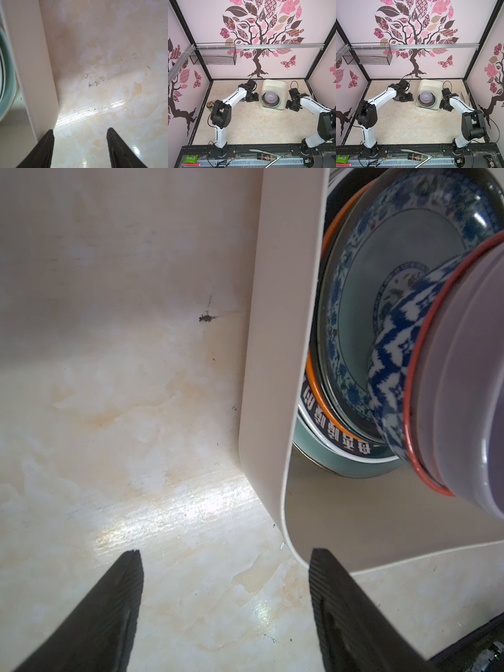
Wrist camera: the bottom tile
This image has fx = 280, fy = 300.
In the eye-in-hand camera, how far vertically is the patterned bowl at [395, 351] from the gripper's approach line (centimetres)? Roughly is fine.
Moving 5cm up aligns it.
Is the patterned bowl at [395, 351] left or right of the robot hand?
Should be right.
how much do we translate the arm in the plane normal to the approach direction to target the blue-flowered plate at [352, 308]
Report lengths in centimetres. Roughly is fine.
8cm right and 6cm up should do it.
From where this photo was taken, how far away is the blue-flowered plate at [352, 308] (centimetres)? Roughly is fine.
Estimated at 17cm.
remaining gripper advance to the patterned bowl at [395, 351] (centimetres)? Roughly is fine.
About 8cm along the axis.
